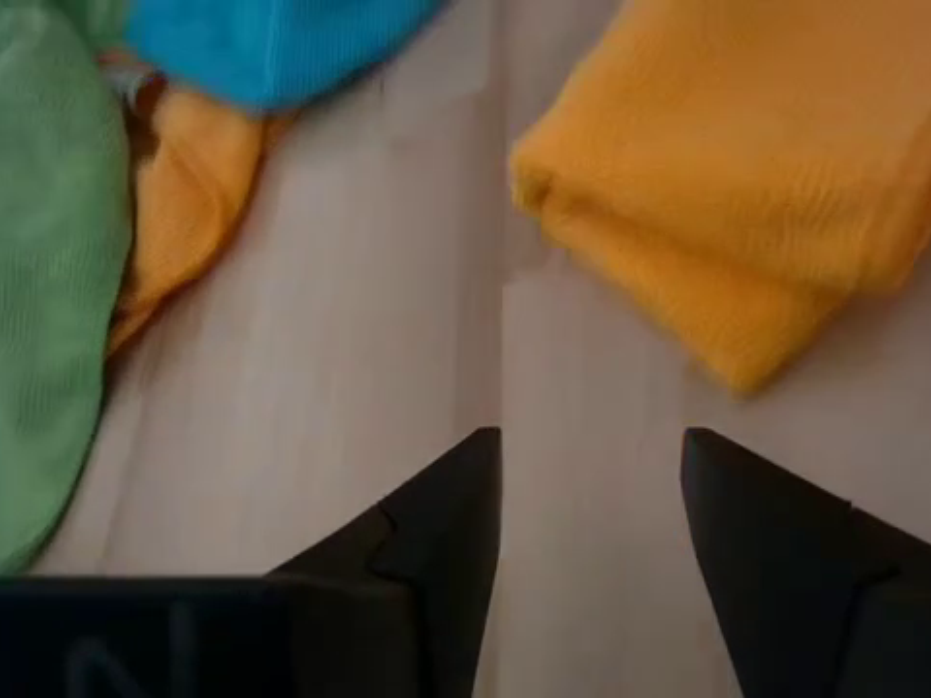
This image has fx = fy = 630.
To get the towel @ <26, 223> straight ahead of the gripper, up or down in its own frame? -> up
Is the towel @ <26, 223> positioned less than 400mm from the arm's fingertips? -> yes
